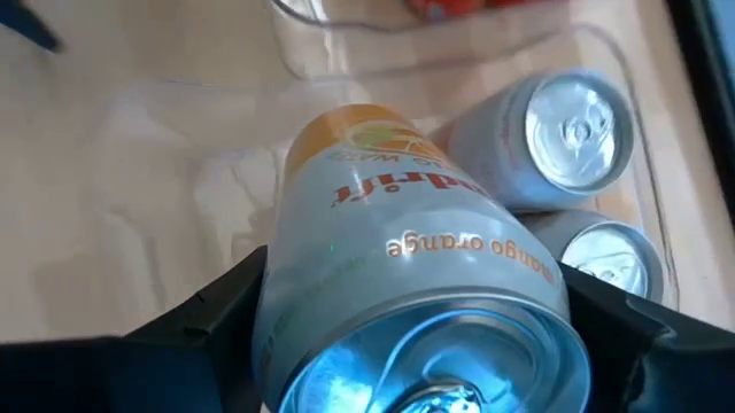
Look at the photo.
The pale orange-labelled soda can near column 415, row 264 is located 0.047 m from the end effector's fingertips.
